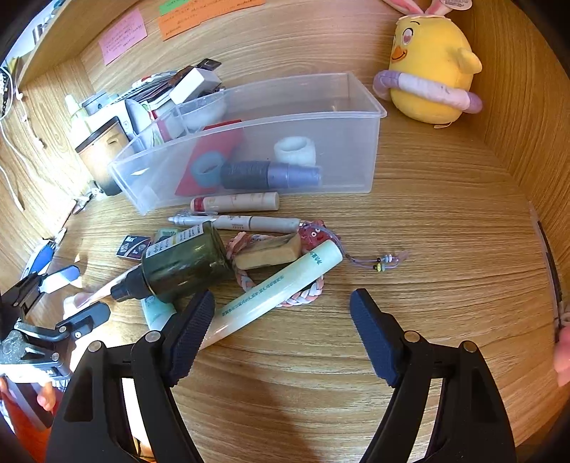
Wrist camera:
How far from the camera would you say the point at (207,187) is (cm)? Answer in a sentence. The camera sees the point at (207,187) at a depth of 19 cm.
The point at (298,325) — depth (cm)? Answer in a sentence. The distance between the lens and the point at (298,325) is 12 cm.
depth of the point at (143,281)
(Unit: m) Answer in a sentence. The camera is separated from the point at (143,281) by 0.12 m.
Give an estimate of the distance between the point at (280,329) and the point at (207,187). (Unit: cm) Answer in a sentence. The straight-line distance between the point at (280,329) and the point at (207,187) is 14 cm.
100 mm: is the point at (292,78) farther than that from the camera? Yes.
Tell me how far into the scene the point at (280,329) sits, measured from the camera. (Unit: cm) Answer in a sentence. The distance from the camera to the point at (280,329) is 12 cm.
